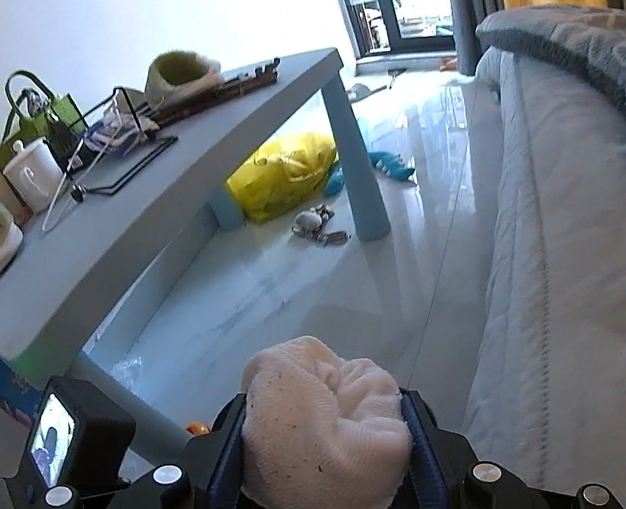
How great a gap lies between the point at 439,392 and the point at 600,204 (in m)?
0.465

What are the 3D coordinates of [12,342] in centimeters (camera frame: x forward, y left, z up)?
(26.2, 27.6, -6.9)

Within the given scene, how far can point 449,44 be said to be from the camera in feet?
6.080

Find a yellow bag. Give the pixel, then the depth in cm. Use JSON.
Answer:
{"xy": [281, 174], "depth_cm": 106.4}

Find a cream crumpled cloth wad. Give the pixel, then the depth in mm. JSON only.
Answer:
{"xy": [328, 442], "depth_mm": 89}

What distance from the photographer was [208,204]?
44.32 inches

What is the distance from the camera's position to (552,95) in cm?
34.5

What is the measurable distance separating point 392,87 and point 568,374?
5.942 ft

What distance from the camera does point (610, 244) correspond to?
0.171 m

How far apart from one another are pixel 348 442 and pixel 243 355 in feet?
2.355

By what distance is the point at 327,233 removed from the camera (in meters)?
0.983

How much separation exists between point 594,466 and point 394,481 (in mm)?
86

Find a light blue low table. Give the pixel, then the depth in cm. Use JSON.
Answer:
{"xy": [179, 180], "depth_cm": 37.8}

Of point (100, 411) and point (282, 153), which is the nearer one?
point (100, 411)

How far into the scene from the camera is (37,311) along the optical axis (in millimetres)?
283

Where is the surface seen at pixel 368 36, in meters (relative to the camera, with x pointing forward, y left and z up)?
(2.023, -0.314, 1.325)

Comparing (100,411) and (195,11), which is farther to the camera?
(195,11)

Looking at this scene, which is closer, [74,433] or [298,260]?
[74,433]

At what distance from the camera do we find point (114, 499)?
0.063 m

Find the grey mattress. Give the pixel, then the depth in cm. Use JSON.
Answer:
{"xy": [608, 318], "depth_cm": 14.2}

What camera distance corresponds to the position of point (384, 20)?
1.895 m
